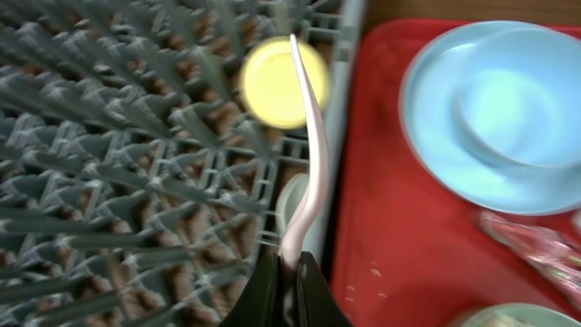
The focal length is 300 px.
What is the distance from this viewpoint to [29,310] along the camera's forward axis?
0.24 m

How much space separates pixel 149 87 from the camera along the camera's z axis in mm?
322

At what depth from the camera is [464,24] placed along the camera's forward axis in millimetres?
293

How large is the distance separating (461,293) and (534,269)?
63mm

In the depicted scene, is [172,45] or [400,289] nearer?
[400,289]

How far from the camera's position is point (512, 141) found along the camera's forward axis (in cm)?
26.7

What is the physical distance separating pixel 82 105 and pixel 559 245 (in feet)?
1.36

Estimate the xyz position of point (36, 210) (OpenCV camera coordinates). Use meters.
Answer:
(-0.247, 0.045, 0.283)

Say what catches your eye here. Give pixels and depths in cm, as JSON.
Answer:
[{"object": "dishwasher rack", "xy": [136, 182], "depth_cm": 25.5}, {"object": "light blue plate", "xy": [436, 154], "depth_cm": 27.0}, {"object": "white plastic utensil", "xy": [314, 154], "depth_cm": 9.1}, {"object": "red tray", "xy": [381, 227], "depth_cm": 26.6}, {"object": "small yellow cup", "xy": [277, 82], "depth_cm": 19.0}, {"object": "light blue bowl", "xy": [517, 100], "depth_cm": 27.0}]

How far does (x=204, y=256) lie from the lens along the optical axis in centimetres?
27.6

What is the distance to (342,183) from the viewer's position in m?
0.27

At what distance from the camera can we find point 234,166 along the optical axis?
273 mm

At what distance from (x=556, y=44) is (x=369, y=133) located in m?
0.16

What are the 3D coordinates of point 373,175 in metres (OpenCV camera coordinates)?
(0.078, 0.011, 0.278)

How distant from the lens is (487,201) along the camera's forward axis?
25.0cm

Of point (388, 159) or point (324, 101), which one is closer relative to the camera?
point (324, 101)

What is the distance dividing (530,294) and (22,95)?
1.507 ft

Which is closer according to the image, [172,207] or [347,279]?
[347,279]
